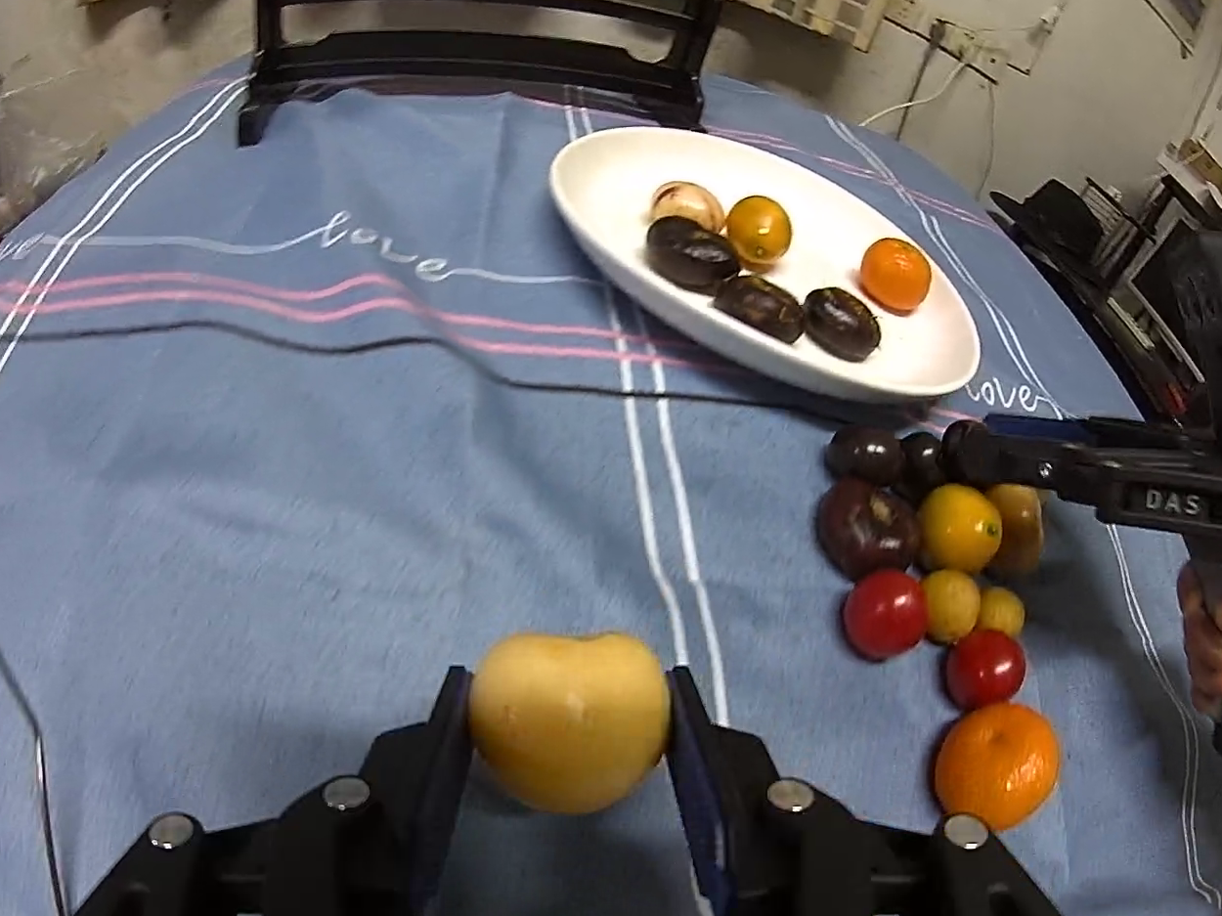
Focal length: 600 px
Which direction word would mislead someone about where the large dark fruit at [867, 531] is relative to the yellow fruit at [568, 720], right or left?
left
Does moving the large dark fruit at [867, 531] a short way to the right in the image take it farther from the yellow fruit at [568, 720]?
yes
To centre the orange at [894, 271] in view, should the wrist camera pan left or right?
right
By the rule that equal-sized things look smaller with distance, which of two equal-sized objects at these positions would seem largest, the yellow fruit at [568, 720] or the orange at [894, 271]?
the yellow fruit
Suppose a half-photo thumbnail must include the orange at [894, 271]. Which half, left or right, should it show?
right
